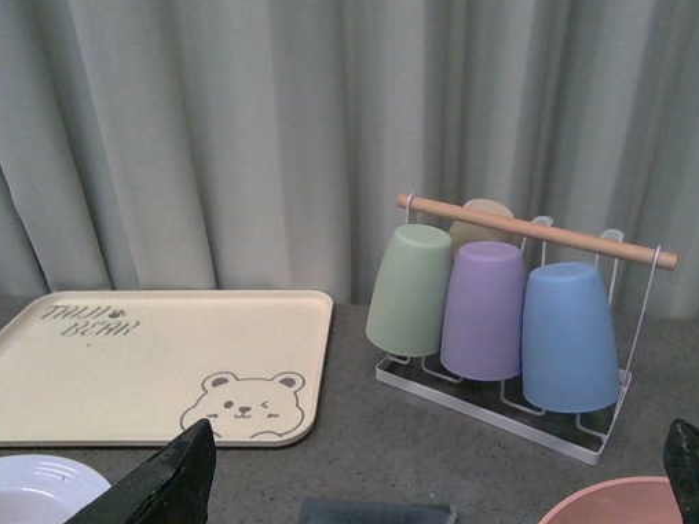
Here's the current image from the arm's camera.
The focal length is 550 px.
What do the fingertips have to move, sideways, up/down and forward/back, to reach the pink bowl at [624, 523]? right by 13.8 centimeters / down by 21.0 centimeters / forward by 14.8 centimeters
